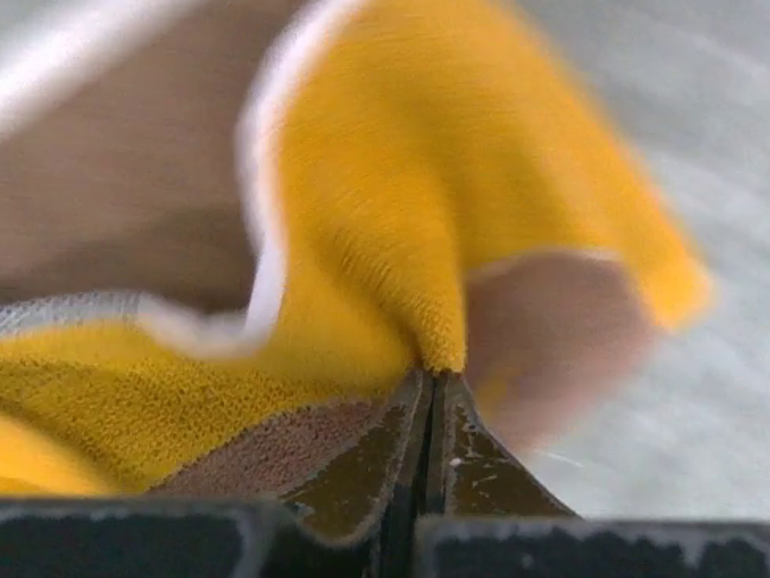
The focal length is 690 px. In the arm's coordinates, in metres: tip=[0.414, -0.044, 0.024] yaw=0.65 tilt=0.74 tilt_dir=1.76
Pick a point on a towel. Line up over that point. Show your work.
Towel: pixel (273, 189)
Spot straight below the gripper: (409, 357)
Gap right in the image ≈ -0.031 m
Gap up in the image ≈ 0.042 m
Image right, in the arm's axes = (cos(yaw), sin(yaw)) = (cos(0.65), sin(0.65)) = (0.796, 0.605)
Image up, in the arm's axes = (-sin(yaw), cos(yaw)) = (-0.605, 0.796)
Move = gap right · image right + gap up · image up = -0.031 · (0.796, 0.605) + 0.042 · (-0.605, 0.796) = (-0.050, 0.015) m
New position = tip + move = (0.414, -0.044) + (-0.050, 0.015) = (0.364, -0.029) m
Distance to move = √((-0.050)² + 0.015²) = 0.052 m
Lined up to begin with (within 0.02 m)? 0.052 ≥ 0.02, so no
